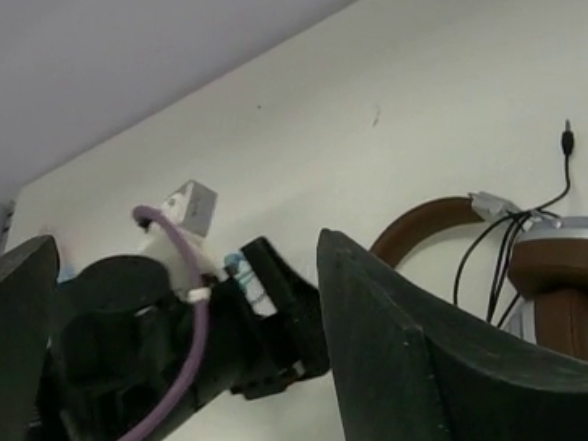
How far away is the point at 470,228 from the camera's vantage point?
53.2 cm

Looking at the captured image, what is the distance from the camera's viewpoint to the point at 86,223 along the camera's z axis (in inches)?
32.93

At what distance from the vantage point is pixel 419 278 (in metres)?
0.537

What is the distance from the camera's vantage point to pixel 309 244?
2.020 feet

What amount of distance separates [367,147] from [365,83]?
8.3cm

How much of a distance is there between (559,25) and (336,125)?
0.220 metres

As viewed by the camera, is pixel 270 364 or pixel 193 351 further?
pixel 270 364

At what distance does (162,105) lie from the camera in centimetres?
88.7

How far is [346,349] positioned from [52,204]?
86.6cm

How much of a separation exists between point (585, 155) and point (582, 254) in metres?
0.138

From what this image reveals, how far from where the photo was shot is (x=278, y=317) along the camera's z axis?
0.421 m

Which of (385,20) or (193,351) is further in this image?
(385,20)

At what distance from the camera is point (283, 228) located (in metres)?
0.641

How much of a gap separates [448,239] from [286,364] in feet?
0.623

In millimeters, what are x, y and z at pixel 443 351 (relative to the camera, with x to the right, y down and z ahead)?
(18, 16, 83)

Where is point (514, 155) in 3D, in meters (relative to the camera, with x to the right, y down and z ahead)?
(0.177, -0.053, 0.540)

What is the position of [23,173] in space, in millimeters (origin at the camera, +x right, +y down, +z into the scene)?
(-442, -75, 997)

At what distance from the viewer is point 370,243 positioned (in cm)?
57.9

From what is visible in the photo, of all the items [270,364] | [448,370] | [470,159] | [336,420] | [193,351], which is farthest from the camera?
[470,159]

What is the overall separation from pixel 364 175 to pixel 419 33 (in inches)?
6.61

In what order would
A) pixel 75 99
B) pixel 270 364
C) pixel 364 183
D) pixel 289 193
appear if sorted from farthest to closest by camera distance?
1. pixel 75 99
2. pixel 289 193
3. pixel 364 183
4. pixel 270 364

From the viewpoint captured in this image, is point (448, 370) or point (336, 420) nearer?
point (448, 370)

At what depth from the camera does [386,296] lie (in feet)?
0.343
